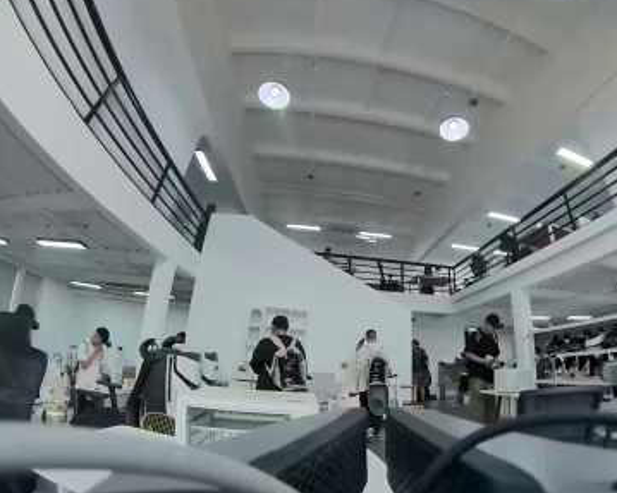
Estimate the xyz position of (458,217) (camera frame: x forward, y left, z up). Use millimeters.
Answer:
(6393, -4081, 902)

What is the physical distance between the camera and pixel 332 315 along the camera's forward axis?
173.32 inches

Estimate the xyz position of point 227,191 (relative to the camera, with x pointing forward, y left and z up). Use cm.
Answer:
(728.5, 224.5, 152.0)

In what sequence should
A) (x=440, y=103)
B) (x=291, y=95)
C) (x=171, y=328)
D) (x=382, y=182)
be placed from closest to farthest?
(x=440, y=103) → (x=291, y=95) → (x=171, y=328) → (x=382, y=182)

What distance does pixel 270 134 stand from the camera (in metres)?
6.653

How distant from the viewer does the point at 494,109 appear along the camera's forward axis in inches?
176.43

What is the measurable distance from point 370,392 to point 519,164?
5.162 metres

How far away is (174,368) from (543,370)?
5.584 m

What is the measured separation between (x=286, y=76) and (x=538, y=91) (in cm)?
499.5

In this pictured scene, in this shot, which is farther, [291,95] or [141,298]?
[141,298]

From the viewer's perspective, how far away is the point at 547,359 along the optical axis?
287.9 cm

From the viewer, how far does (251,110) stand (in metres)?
6.020

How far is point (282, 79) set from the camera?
16.994 feet

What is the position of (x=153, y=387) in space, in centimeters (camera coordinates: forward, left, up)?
(276.0, 193.4, -160.6)

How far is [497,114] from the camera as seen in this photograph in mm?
4548

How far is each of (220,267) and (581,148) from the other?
8186mm

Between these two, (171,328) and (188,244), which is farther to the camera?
(171,328)

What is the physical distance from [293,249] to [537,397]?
172.35 inches

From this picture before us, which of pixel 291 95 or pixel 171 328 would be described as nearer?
pixel 291 95

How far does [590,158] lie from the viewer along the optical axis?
3.715 m

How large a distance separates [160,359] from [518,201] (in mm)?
8673

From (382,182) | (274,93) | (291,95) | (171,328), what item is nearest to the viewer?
(274,93)

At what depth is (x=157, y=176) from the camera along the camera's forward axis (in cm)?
363.9
